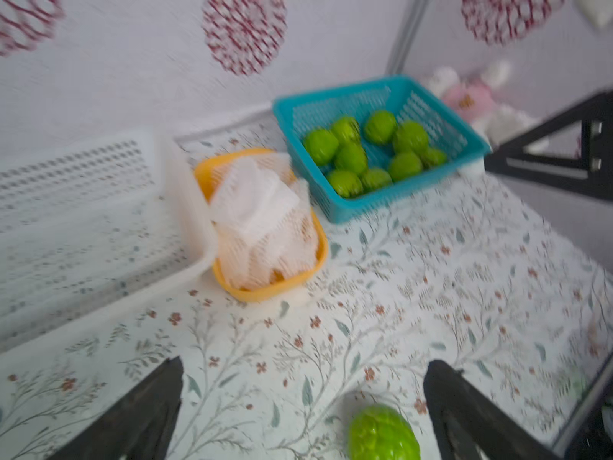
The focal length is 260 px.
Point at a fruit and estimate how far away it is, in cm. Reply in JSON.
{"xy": [382, 438], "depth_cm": 26.7}
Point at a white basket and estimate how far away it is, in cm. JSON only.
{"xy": [83, 222], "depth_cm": 41.0}
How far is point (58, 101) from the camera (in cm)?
41.8
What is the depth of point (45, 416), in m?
0.289
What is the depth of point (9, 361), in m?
0.226
